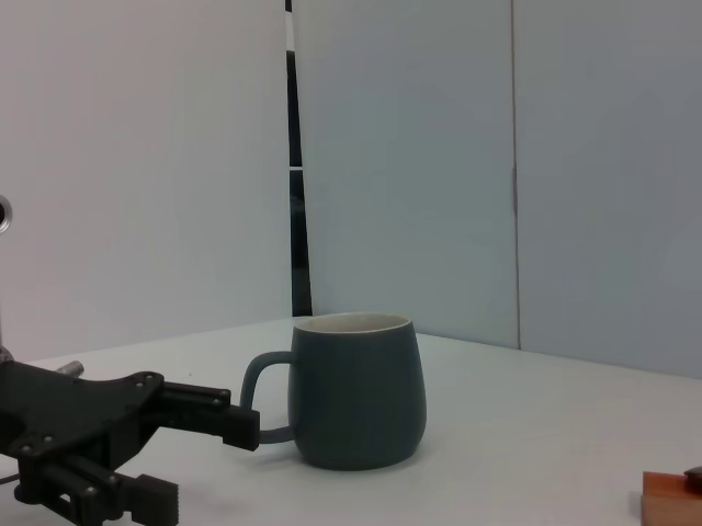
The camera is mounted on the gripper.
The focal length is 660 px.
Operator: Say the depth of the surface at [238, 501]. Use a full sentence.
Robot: The camera's distance to the surface at [238, 501] comes out to 0.374 m.
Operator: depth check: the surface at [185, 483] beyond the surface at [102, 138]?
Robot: No
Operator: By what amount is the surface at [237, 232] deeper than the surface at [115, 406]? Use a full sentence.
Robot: From the camera, the surface at [237, 232] is more distant than the surface at [115, 406] by 0.628 m.
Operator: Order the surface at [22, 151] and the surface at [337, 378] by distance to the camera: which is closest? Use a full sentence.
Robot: From the camera's viewpoint, the closer of the surface at [22, 151] and the surface at [337, 378] is the surface at [337, 378].
